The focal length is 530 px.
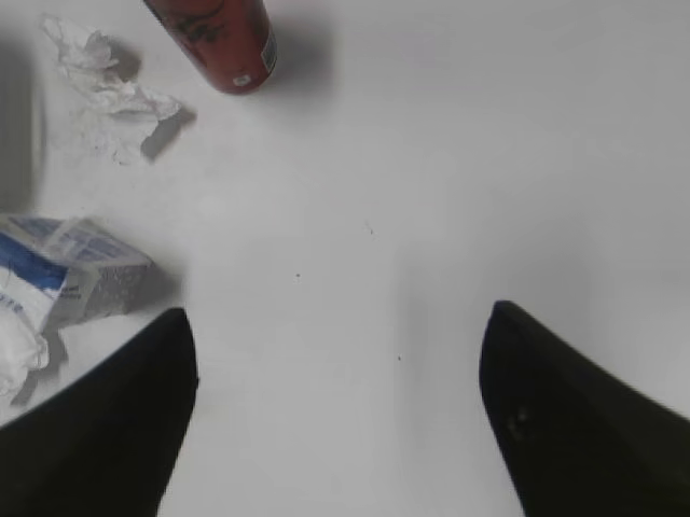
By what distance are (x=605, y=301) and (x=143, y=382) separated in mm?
331

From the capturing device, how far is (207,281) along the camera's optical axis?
1.167 feet

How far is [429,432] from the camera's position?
35.0cm

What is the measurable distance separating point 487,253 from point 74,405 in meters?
0.30

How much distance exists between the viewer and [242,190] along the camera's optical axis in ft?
1.17

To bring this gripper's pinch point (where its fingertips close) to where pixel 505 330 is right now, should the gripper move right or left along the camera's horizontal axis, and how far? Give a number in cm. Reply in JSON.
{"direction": "right", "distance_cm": 3.3}

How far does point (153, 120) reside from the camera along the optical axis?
0.34 metres

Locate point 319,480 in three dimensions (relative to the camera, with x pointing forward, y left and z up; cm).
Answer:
(35.0, 1.8, -15.9)

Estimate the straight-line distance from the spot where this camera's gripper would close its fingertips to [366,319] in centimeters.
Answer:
23.4

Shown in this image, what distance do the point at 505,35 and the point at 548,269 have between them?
0.525 feet

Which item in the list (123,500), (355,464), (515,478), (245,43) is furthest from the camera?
(355,464)

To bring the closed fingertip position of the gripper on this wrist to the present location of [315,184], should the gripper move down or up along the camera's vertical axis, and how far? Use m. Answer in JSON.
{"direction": "up", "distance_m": 0.062}

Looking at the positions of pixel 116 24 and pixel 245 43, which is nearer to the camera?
pixel 245 43

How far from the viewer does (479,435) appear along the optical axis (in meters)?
0.35

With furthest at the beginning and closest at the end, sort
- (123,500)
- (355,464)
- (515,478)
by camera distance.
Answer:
(355,464), (515,478), (123,500)

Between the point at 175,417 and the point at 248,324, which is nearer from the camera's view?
the point at 175,417

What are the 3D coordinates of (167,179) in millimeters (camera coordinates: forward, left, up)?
(358, 121, 40)

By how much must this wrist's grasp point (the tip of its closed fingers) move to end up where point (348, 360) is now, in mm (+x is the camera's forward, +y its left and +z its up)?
(231, -2, -56)

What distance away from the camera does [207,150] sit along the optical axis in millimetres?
358

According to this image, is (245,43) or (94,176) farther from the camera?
(94,176)

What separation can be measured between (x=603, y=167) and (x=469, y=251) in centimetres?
10.4

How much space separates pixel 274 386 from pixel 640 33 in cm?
33.9

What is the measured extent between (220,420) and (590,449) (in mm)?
314

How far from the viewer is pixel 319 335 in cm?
35.3

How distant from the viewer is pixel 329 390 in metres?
0.35

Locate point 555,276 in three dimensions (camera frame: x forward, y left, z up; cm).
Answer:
(35.2, -13.8, -2.5)

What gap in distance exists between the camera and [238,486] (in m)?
0.35
